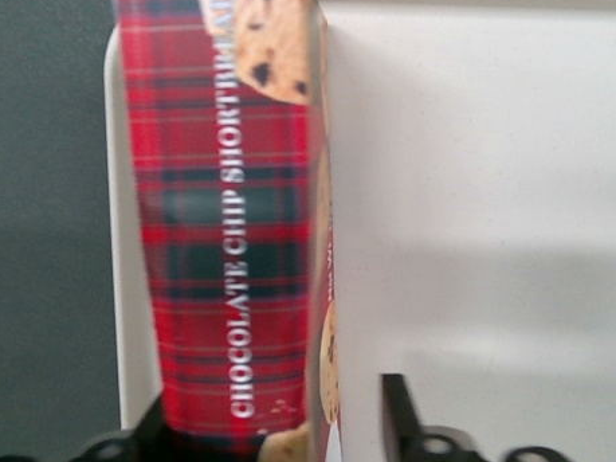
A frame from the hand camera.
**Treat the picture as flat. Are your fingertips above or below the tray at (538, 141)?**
below

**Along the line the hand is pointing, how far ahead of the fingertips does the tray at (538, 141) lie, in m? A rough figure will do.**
approx. 0.05 m

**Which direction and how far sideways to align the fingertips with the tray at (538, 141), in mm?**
right: 95 mm

